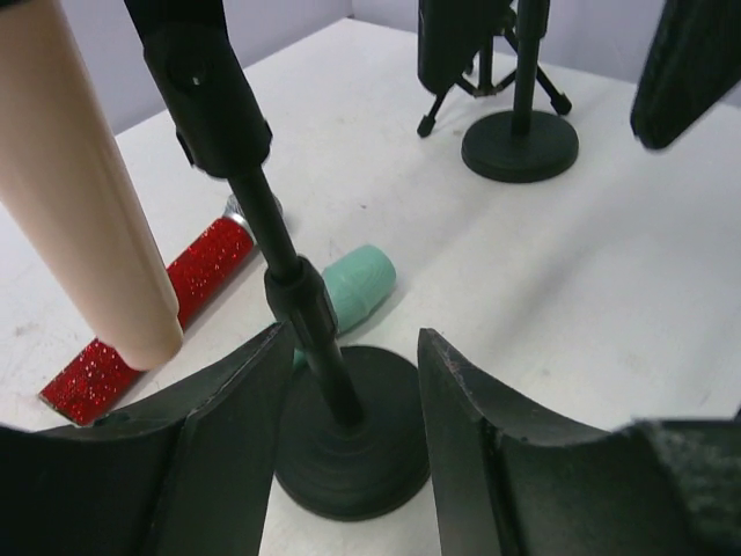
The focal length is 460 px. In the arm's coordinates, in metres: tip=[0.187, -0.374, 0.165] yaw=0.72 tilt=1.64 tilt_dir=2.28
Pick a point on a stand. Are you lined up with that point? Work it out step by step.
Stand: pixel (353, 462)
Spot straight below the gripper: (391, 489)
Offset right in the picture ≈ -0.022 m
Offset up in the picture ≈ 0.015 m
Picture right, in the arm's axes = (cos(yaw), sin(yaw)) = (cos(0.72), sin(0.72)) = (0.752, 0.659)
Picture up, in the arm's axes = (-sin(yaw), cos(yaw)) = (-0.659, 0.752)
Move = offset right × picture right + offset up × picture up = -0.022 × (0.752, 0.659) + 0.015 × (-0.659, 0.752) = (-0.026, -0.003) m
Target = tip + move = (0.187, -0.374) + (-0.026, -0.003) = (0.161, -0.377) m
Distance to move = √((-0.026)² + (-0.003)²) = 0.026 m
Lined up (within 0.02 m)? 0.026 ≥ 0.02, so no
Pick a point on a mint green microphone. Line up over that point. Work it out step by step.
Mint green microphone: pixel (361, 278)
Spot straight below the gripper: (391, 489)
Offset right in the picture ≈ -0.015 m
Offset up in the picture ≈ 0.132 m
Picture right, in the arm's axes = (cos(yaw), sin(yaw)) = (cos(0.72), sin(0.72)) = (0.752, 0.659)
Picture up, in the arm's axes = (-sin(yaw), cos(yaw)) = (-0.659, 0.752)
Move = offset right × picture right + offset up × picture up = -0.015 × (0.752, 0.659) + 0.132 × (-0.659, 0.752) = (-0.098, 0.089) m
Target = tip + move = (0.187, -0.374) + (-0.098, 0.089) = (0.089, -0.285) m
Distance to move = √((-0.098)² + 0.089²) = 0.132 m
Lined up already (within 0.02 m)? 0.132 ≥ 0.02, so no
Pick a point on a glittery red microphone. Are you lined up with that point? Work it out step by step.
Glittery red microphone: pixel (94, 382)
Spot straight below the gripper: (391, 489)
Offset right in the picture ≈ -0.198 m
Offset up in the picture ≈ 0.067 m
Picture right, in the arm's axes = (cos(yaw), sin(yaw)) = (cos(0.72), sin(0.72)) = (0.752, 0.659)
Picture up, in the arm's axes = (-sin(yaw), cos(yaw)) = (-0.659, 0.752)
Move = offset right × picture right + offset up × picture up = -0.198 × (0.752, 0.659) + 0.067 × (-0.659, 0.752) = (-0.193, -0.080) m
Target = tip + move = (0.187, -0.374) + (-0.193, -0.080) = (-0.006, -0.454) m
Distance to move = √((-0.193)² + (-0.080)²) = 0.209 m
Lined up (within 0.02 m)? 0.209 ≥ 0.02, so no
